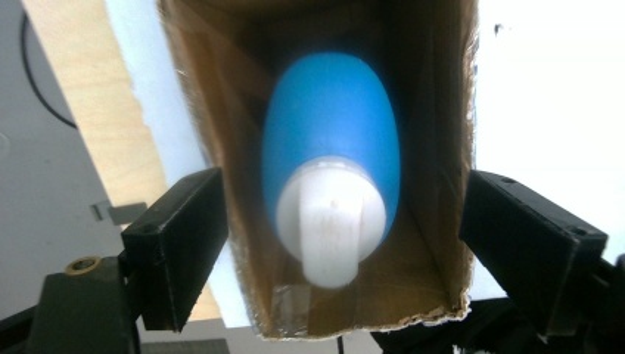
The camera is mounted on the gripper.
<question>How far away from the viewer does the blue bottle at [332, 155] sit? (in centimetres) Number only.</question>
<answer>10.4</answer>
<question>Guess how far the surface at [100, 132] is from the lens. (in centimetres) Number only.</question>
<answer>31.6</answer>
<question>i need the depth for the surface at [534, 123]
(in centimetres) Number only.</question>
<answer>26.6</answer>
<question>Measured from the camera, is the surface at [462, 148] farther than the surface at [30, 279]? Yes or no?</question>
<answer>no</answer>
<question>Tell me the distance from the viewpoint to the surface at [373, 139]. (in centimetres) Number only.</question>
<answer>11.1</answer>
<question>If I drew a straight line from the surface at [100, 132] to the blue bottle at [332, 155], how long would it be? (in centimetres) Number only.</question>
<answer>30.5</answer>
